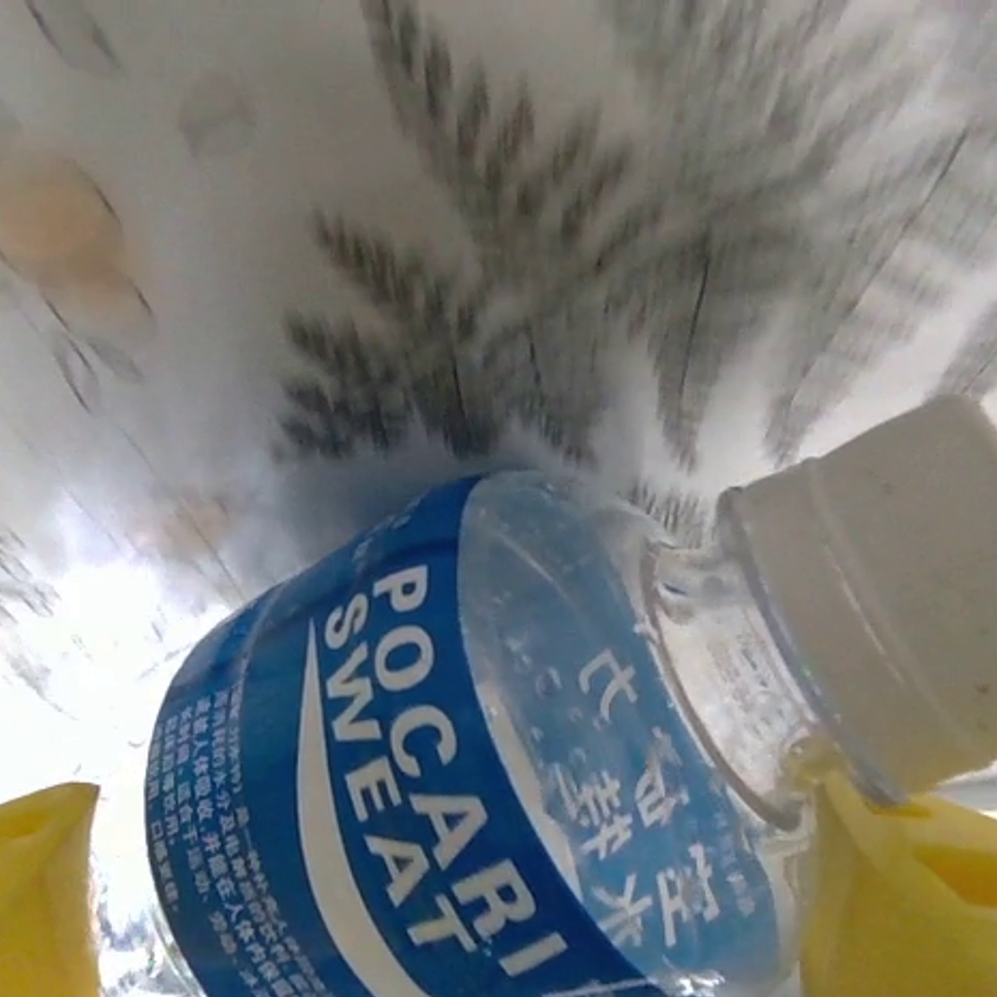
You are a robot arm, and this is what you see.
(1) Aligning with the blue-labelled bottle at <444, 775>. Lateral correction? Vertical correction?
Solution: 0.1 cm left and 2.6 cm up.
